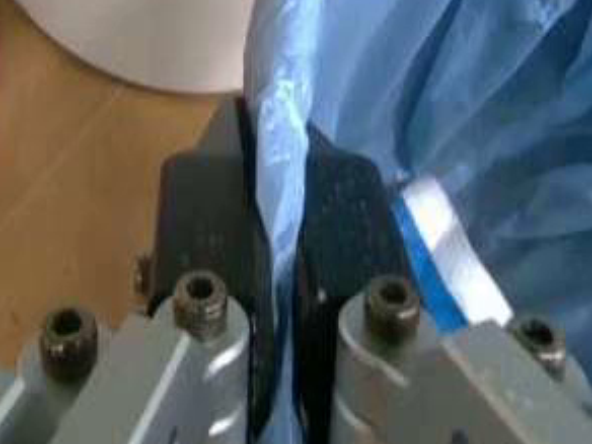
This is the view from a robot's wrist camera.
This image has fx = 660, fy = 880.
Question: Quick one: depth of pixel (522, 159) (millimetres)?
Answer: 270 mm

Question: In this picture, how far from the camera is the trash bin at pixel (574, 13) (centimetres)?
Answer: 22.7 cm

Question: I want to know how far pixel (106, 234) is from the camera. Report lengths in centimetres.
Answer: 43.4 cm

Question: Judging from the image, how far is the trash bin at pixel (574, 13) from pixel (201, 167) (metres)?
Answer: 0.164 m

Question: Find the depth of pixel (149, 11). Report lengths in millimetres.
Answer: 411 mm

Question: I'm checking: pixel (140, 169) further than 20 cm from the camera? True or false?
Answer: true

